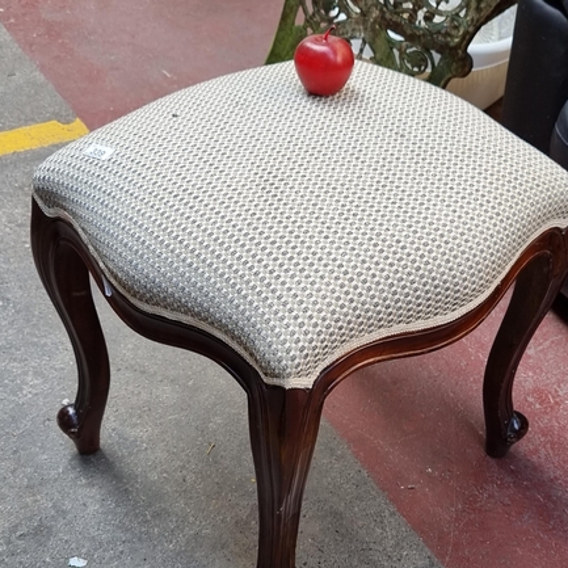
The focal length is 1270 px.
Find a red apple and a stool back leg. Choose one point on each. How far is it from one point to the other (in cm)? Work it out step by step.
Red apple: at (324, 63), depth ~ 154.9 cm
Stool back leg: at (76, 324), depth ~ 166.0 cm
Difference in the image plane ~ 45.5 cm
Depth difference = 166.0 - 154.9 = 11.1 cm
Straight-line distance = sqrt(difference in the image plane**2 + depth difference**2) = sqrt(45.5**2 + 11.1**2) = 46.8 cm
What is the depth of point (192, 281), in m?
1.39
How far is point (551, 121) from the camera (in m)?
2.03
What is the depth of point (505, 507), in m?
1.85
